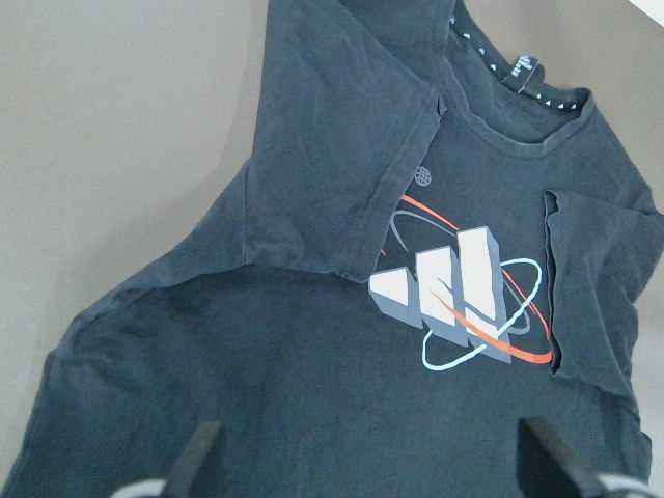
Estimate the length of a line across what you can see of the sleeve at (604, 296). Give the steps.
Actual span: about 17.7 cm
Edges: (604, 201), (604, 390)
Apparent span = 390 - 201 = 189 px
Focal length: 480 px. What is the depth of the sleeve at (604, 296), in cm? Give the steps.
Distance = focal length * actual span / apparent span = 480 * 17.7 / 189 = 45.0 cm
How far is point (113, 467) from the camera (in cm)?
27.9
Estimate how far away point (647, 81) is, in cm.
57.3
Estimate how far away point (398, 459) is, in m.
0.362
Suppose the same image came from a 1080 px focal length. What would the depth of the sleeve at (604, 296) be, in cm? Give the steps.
Distance = focal length * actual span / apparent span = 1080 * 17.7 / 189 = 101.1 cm
